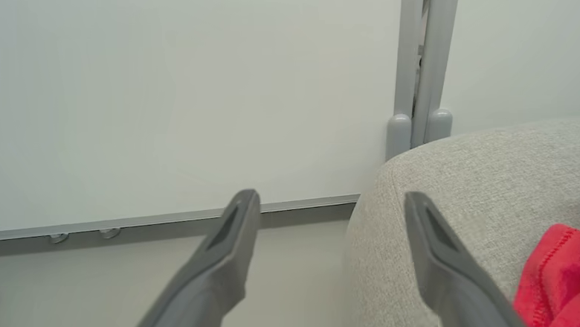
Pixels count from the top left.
(1) From where this photo was taken, how far away is the spot at (77, 65), in cm? Just the number.
Solution: 49.4
(2) From where this photo was taken, how far away is the spot at (340, 129), in cm? Just the number.
Solution: 55.2
(3) From where this photo was taken, how far away is the spot at (246, 205), in cm? Just the number.
Solution: 10.7
(4) From where this photo was taken, how far away is the spot at (18, 252), in cm? Just the number.
Solution: 69.3
(5) From where this photo was taken, how far away is the spot at (111, 303), in cm? Just the number.
Solution: 57.3
